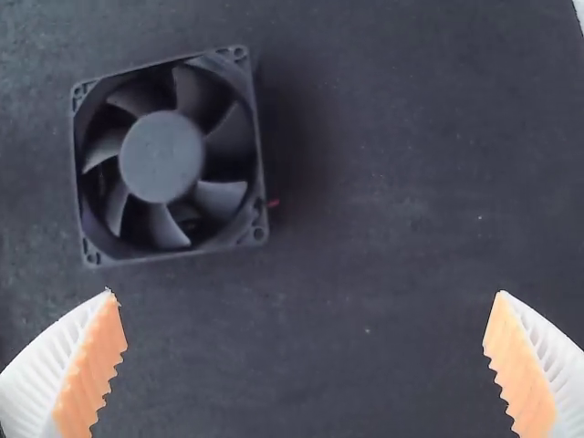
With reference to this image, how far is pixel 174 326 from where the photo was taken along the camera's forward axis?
0.262 meters

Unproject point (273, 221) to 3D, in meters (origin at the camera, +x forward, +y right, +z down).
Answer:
(0.256, -0.013, -0.004)

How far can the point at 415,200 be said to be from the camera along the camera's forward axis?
0.253 metres

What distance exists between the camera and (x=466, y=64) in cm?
24.8

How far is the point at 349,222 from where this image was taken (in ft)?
0.836

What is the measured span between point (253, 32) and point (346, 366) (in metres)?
0.187

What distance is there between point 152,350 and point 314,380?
0.091m

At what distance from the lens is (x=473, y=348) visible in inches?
10.11

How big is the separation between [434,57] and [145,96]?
0.500ft

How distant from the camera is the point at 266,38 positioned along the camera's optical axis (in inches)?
9.93

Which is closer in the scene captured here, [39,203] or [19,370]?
[19,370]

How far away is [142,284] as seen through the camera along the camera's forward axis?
0.261 metres

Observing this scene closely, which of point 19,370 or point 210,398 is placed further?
point 210,398

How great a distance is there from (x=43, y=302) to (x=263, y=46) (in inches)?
7.73

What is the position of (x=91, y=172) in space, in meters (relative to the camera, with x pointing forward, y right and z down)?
(0.228, -0.102, -0.029)

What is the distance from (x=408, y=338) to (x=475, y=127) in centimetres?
11.9

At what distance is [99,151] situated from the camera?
22.8cm

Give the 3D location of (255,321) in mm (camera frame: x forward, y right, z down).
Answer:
(260, -23, 48)

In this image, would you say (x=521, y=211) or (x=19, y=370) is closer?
(x=19, y=370)

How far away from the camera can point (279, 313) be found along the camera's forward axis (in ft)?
0.851

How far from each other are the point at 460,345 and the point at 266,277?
112mm
